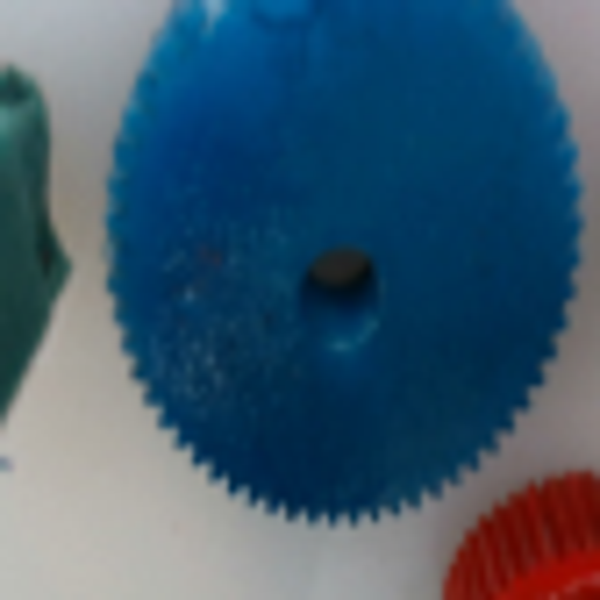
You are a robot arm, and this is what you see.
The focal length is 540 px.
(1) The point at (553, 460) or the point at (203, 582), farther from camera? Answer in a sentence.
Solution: The point at (203, 582) is more distant.
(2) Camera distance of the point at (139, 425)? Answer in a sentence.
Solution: The point at (139, 425) sits about 27.1 centimeters away.
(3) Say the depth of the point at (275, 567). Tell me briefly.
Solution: Approximately 29.7 centimeters.
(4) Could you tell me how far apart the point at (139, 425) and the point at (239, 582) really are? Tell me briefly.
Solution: 12.4 centimeters
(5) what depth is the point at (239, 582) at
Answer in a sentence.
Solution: It's roughly 30.6 centimeters from the lens.
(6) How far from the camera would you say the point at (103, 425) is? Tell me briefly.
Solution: Approximately 27.4 centimeters.
